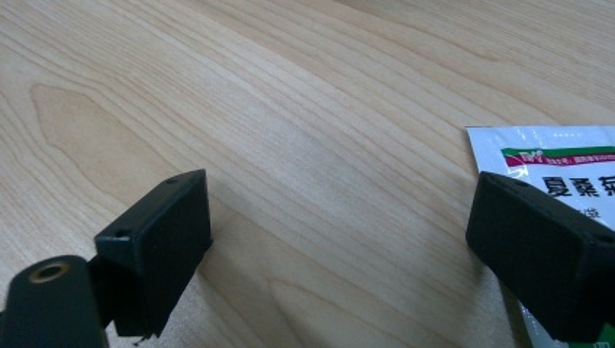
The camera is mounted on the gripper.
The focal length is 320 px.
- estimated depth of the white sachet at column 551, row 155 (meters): 0.111
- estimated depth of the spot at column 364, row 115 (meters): 0.122
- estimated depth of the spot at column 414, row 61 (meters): 0.135
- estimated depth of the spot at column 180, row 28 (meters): 0.146
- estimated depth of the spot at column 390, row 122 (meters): 0.121
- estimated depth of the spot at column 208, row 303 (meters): 0.091
